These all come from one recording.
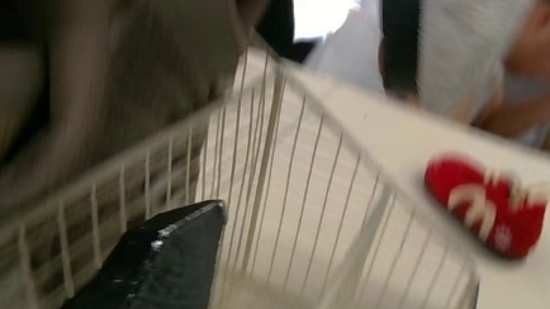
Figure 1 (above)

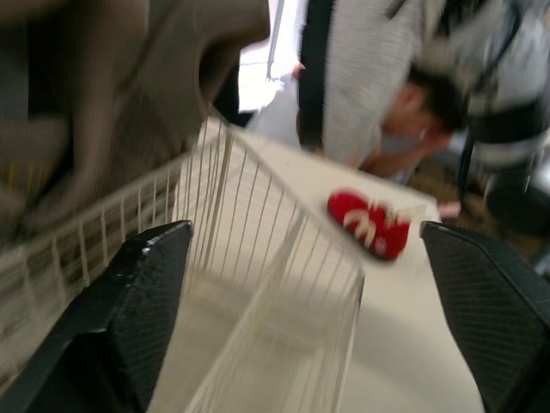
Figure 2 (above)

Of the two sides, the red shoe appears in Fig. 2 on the right.
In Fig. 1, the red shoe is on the right.
